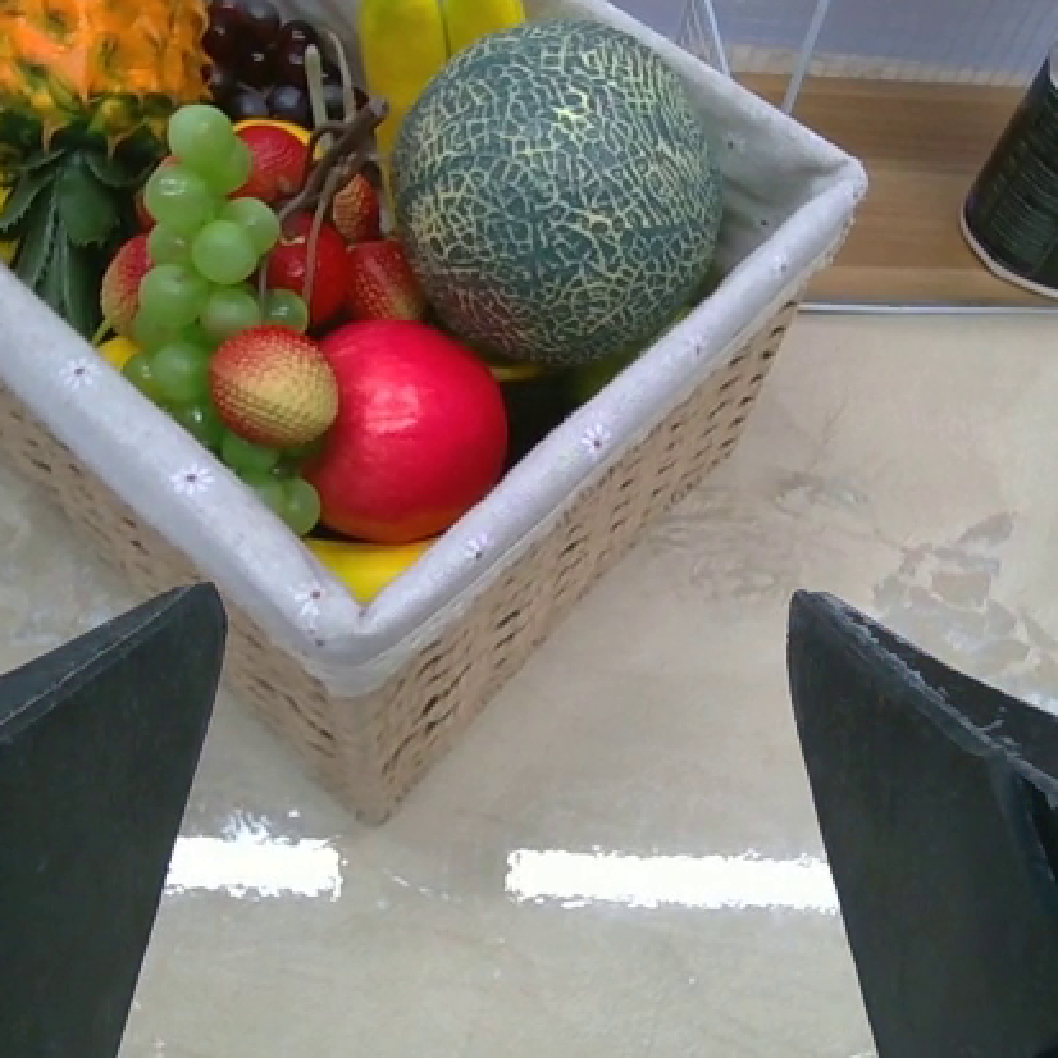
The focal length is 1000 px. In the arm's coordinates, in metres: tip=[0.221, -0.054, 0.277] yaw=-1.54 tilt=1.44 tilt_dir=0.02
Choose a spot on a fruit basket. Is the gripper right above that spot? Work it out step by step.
Fruit basket: at (372, 685)
Where the gripper would land: (467, 919)
Error right in the picture ~ -0.029 m
Error up in the picture ~ 0.032 m
Picture right, in the arm's axes = (cos(yaw), sin(yaw)) = (cos(-1.54), sin(-1.54)) = (0.031, -1.000)
Picture up, in the arm's axes = (-sin(yaw), cos(yaw)) = (1.000, 0.031)
Move = error right * picture right + error up * picture up = -0.029 * (0.031, -1.000) + 0.032 * (1.000, 0.031) = (0.031, 0.030) m
New position = tip + move = (0.221, -0.054) + (0.031, 0.030) = (0.252, -0.024) m
Length of the move = sqrt(0.031**2 + 0.030**2) = 0.043 m
Lined up (within 0.02 m)? 0.043 >= 0.02, so no
